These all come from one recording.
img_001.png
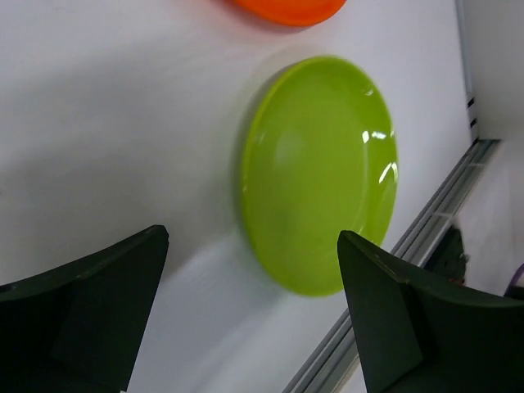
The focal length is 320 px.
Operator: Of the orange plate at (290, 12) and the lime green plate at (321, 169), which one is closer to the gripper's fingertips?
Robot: the lime green plate
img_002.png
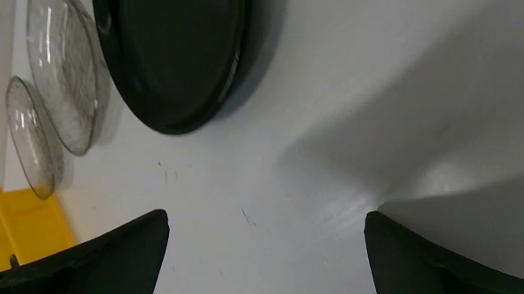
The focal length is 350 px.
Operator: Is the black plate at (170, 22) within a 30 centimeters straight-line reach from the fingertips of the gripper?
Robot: yes
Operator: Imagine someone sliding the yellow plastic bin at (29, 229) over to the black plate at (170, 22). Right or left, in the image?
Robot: right
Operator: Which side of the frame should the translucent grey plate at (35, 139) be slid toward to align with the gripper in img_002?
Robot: right
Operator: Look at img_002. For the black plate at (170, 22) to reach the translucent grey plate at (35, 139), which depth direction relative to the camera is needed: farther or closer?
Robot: farther
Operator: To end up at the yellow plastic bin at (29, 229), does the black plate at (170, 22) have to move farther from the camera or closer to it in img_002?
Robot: farther
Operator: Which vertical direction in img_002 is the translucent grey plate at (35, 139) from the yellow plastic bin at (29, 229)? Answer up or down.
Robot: up
